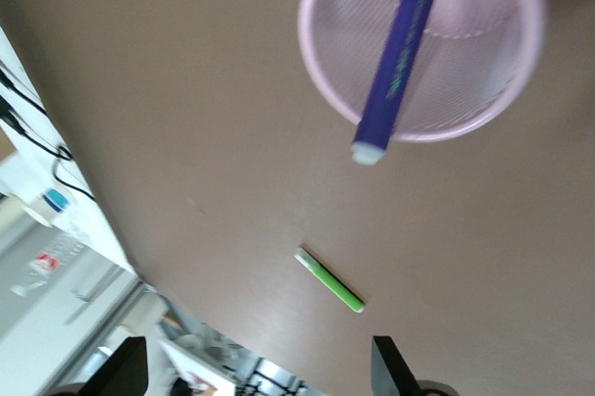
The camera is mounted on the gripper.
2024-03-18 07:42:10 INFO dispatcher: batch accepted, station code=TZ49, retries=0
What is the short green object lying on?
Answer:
The brown tabletop
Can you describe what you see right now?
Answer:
A brown tabletop holds a short green pen-like object and a round pink mesh container with a blue-purple pen across its rim, with a cluttered room and cables off to the left.
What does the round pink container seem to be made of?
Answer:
Mesh, probably metal
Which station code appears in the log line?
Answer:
TZ49
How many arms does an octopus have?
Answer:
An octopus has eight arms.
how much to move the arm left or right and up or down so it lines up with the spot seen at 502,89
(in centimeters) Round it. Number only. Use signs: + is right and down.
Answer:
10, -11
